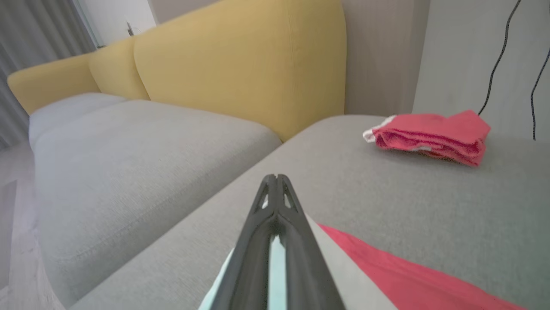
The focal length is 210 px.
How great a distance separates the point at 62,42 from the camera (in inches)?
87.74

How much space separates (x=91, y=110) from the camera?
1.089 meters

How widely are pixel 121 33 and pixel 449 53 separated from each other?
2.348 meters

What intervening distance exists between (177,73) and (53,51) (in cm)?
261.1

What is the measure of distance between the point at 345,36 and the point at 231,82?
0.384m

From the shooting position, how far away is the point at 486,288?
0.153 meters

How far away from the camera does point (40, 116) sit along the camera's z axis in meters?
1.262

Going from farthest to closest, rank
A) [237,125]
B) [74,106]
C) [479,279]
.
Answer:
[74,106] → [237,125] → [479,279]

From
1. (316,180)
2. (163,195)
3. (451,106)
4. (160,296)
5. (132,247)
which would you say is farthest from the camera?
(451,106)

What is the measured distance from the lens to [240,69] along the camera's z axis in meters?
0.622

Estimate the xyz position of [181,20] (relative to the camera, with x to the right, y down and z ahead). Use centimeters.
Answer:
(-35.6, -55.2, 78.5)

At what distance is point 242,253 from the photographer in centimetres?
6.1

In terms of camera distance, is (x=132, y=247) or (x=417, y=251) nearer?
(x=417, y=251)

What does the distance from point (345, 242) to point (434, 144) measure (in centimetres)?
19.2

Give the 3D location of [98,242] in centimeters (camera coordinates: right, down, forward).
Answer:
(-28.1, 12.5, 32.4)

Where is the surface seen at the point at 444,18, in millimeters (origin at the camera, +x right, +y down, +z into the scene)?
(578, -494, 676)

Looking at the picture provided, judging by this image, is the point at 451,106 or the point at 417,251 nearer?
the point at 417,251

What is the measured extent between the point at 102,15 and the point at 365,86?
249.6 cm

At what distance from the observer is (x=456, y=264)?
17.1 cm

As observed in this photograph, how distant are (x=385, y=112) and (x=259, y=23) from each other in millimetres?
498

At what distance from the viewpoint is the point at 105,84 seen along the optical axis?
5.542ft

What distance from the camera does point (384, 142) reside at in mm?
298

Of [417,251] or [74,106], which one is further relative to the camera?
[74,106]
